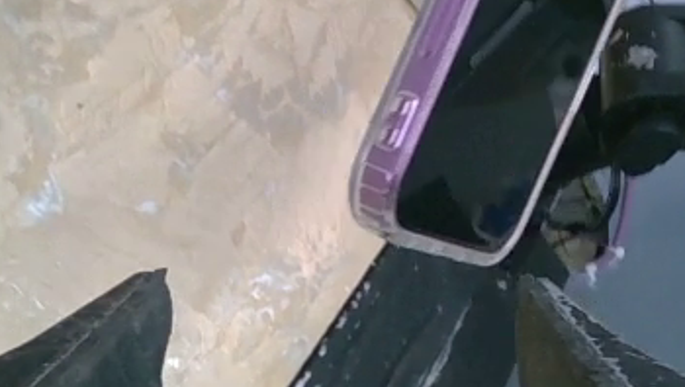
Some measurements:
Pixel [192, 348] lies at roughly 0.38 m from the camera.
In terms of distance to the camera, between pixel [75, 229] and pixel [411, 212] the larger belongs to pixel [75, 229].
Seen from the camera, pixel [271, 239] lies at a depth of 0.42 m.
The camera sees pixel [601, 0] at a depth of 0.20 m.
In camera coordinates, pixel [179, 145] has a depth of 0.40 m.
